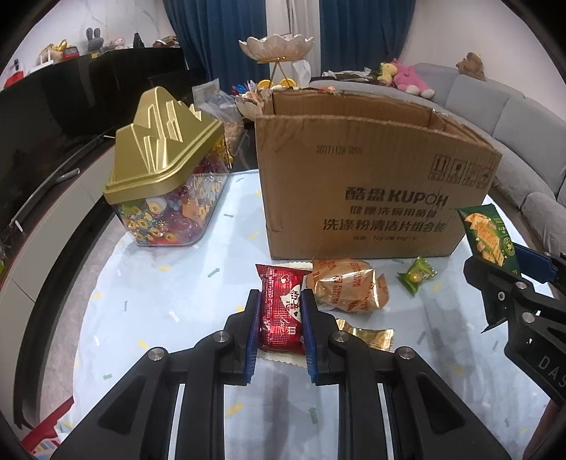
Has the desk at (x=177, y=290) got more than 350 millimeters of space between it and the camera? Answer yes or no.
No
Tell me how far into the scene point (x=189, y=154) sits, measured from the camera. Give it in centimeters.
22.6 centimeters
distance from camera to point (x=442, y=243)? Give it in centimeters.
20.2 centimeters
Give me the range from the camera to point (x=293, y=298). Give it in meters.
0.110 meters
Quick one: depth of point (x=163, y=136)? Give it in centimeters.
21.1 centimeters
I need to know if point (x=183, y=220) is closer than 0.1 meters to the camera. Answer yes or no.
No
